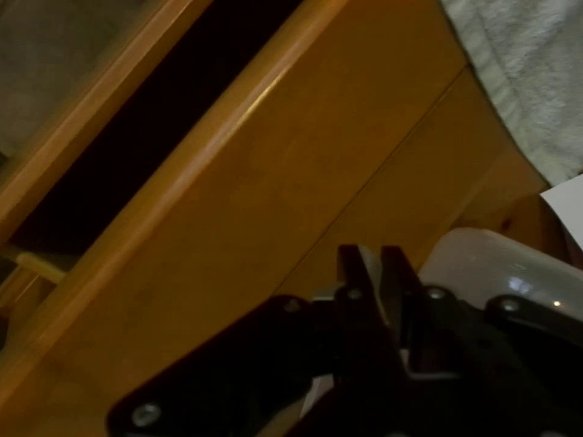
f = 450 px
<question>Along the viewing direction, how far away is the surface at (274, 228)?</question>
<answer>Depth: 23.8 cm.</answer>
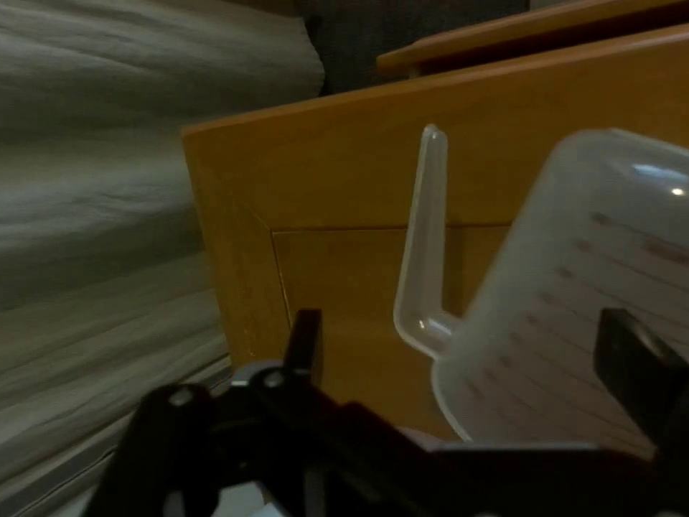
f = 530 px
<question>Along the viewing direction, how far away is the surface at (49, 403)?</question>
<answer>Depth: 78.5 cm.</answer>
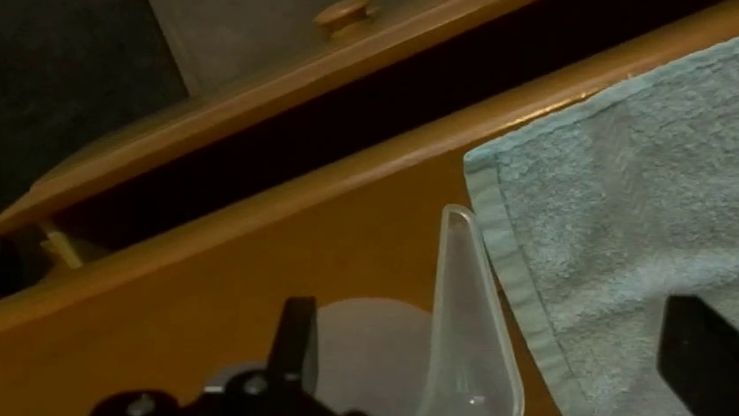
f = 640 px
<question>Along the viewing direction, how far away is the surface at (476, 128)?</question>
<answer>Depth: 29.7 cm.</answer>
